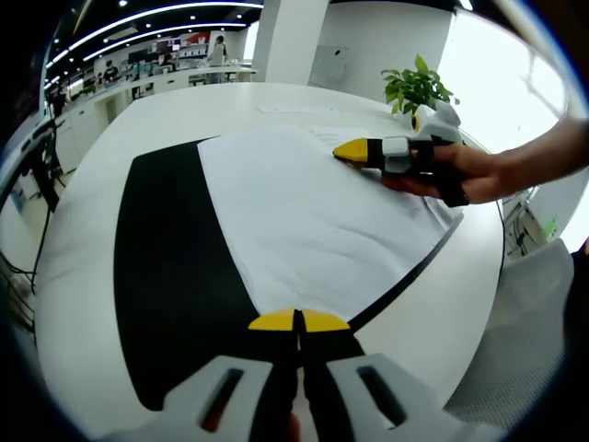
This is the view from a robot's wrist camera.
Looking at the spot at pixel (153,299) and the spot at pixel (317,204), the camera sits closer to the spot at pixel (153,299).
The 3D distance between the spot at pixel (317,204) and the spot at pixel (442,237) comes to 16.7 centimetres.
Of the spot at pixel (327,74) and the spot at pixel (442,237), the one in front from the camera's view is the spot at pixel (442,237).
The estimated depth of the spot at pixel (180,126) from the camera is 30.3 centimetres.
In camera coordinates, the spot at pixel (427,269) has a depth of 17.0 centimetres.
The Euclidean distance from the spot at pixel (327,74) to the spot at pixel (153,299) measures 364.2 centimetres.
